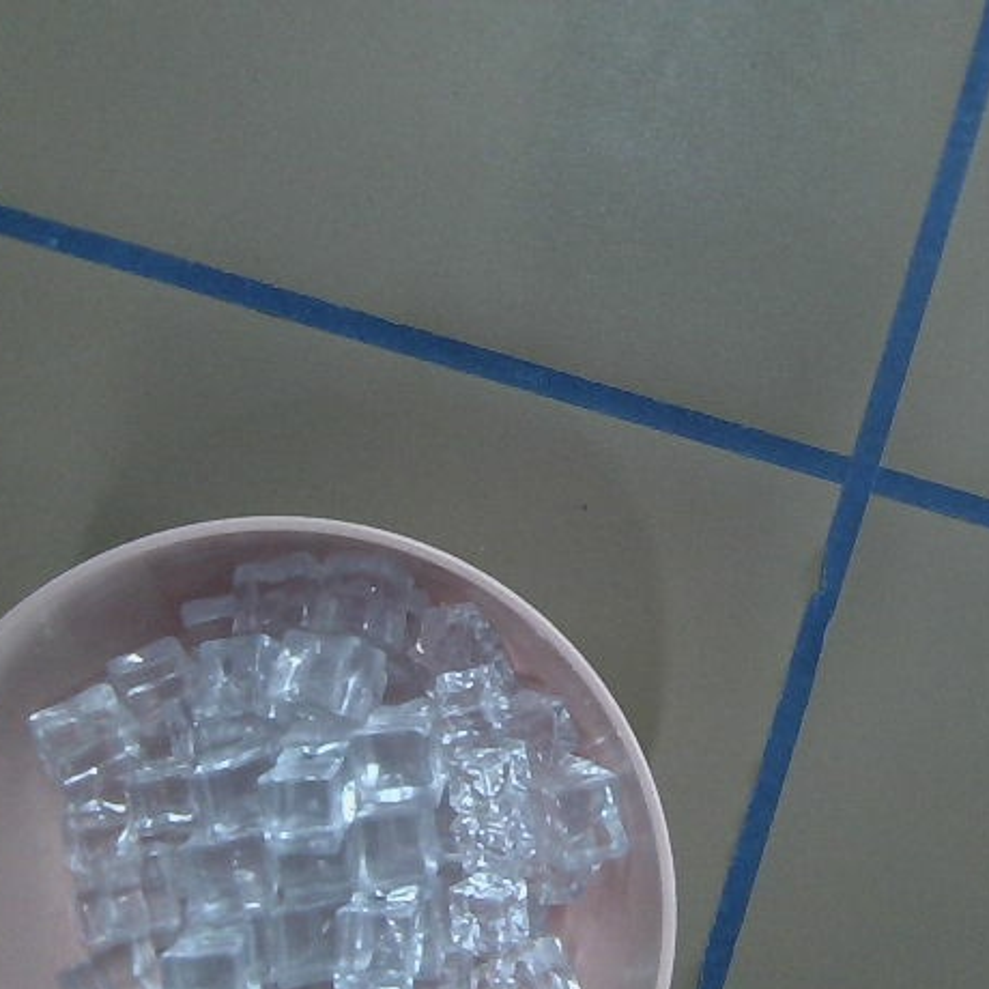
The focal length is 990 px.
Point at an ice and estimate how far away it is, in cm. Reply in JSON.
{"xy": [205, 966], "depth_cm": 28.0}
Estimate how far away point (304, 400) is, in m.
0.34
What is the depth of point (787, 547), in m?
0.35
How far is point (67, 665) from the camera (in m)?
0.28
